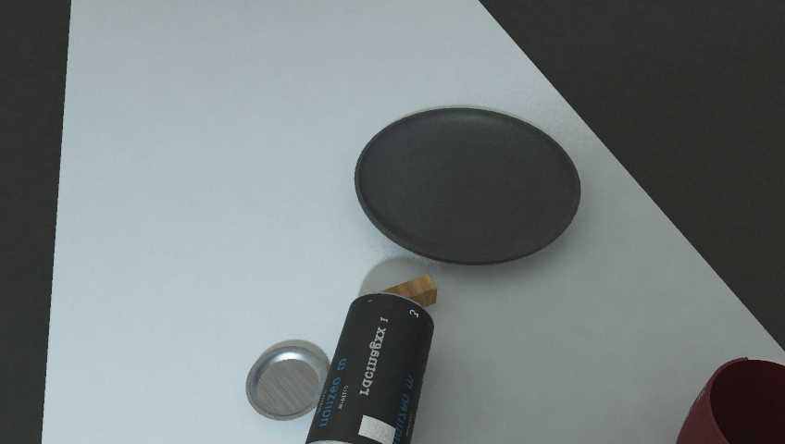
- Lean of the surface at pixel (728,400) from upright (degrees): 6
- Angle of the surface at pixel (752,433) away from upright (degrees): 10
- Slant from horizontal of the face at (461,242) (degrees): 0
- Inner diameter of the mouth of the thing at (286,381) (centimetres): 6
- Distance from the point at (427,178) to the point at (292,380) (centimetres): 25
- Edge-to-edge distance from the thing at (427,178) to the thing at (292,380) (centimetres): 12
